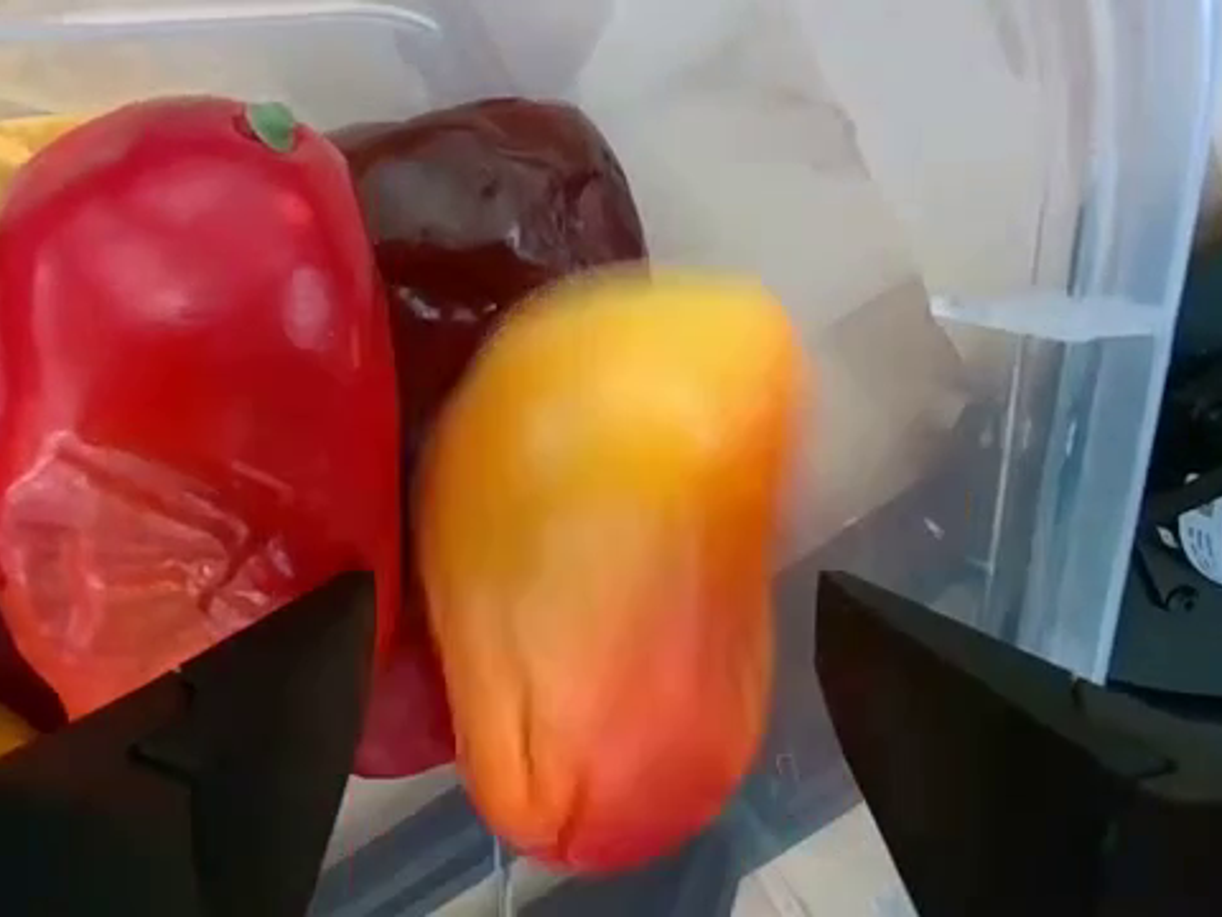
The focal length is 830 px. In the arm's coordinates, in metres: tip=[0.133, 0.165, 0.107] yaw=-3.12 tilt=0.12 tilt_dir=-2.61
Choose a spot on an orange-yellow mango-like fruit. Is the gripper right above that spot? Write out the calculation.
Orange-yellow mango-like fruit: at (599, 482)
Where the gripper would land: (593, 590)
Gap right in the image ~ 0.000 m
Gap up in the image ~ 0.015 m
Image right, in the arm's axes = (cos(yaw), sin(yaw)) = (cos(-3.12), sin(-3.12)) = (-1.000, -0.022)
Image up, in the arm's axes = (-sin(yaw), cos(yaw)) = (0.022, -1.000)
Move = gap right * image right + gap up * image up = 0.000 * (-1.000, -0.022) + 0.015 * (0.022, -1.000) = (0.000, -0.015) m
Target = tip + move = (0.133, 0.165) + (0.000, -0.015) = (0.133, 0.150) m
Distance to move = sqrt(0.000**2 + (-0.015)**2) = 0.015 m
Lined up (within 0.02 m)? 0.015 < 0.02, so yes
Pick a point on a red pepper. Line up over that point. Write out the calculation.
Red pepper: at (164, 444)
Where the gripper would land: (593, 590)
Gap right in the image ~ -0.055 m
Gap up in the image ~ 0.022 m
Image right, in the arm's axes = (cos(yaw), sin(yaw)) = (cos(-3.12), sin(-3.12)) = (-1.000, -0.022)
Image up, in the arm's axes = (-sin(yaw), cos(yaw)) = (0.022, -1.000)
Move = gap right * image right + gap up * image up = -0.055 * (-1.000, -0.022) + 0.022 * (0.022, -1.000) = (0.055, -0.021) m
Target = tip + move = (0.133, 0.165) + (0.055, -0.021) = (0.188, 0.144) m
Distance to move = sqrt(0.055**2 + (-0.021)**2) = 0.059 m
Lined up before the move (within 0.02 m)? 0.059 >= 0.02, so no
